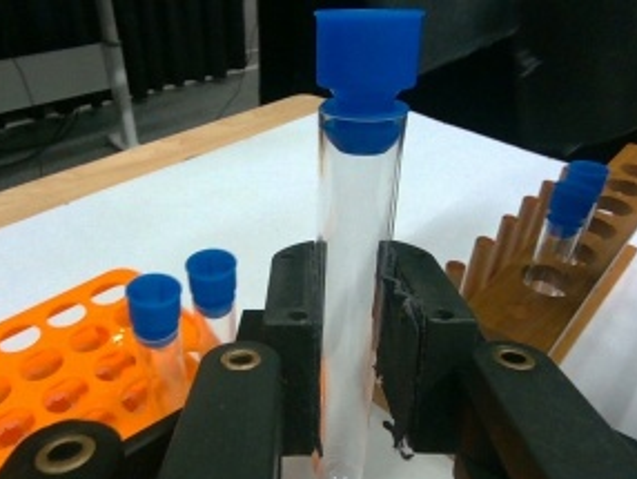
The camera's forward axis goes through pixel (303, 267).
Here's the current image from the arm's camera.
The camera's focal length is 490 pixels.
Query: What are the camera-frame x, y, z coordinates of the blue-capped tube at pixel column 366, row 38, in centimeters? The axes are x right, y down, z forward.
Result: (0.8, -2.8, 5.9)
